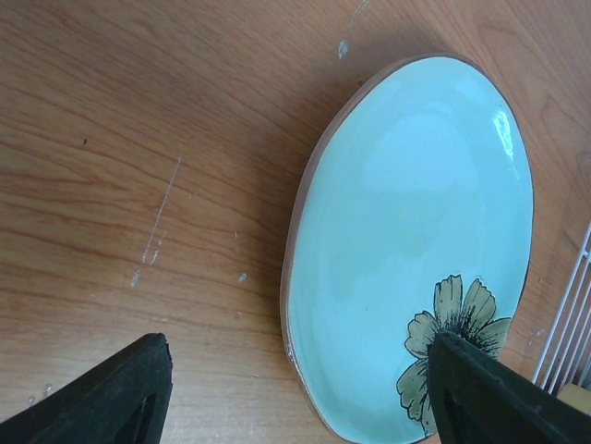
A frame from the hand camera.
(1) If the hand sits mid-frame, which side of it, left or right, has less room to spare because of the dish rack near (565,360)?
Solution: right
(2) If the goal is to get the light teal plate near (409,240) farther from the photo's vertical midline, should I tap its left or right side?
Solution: left
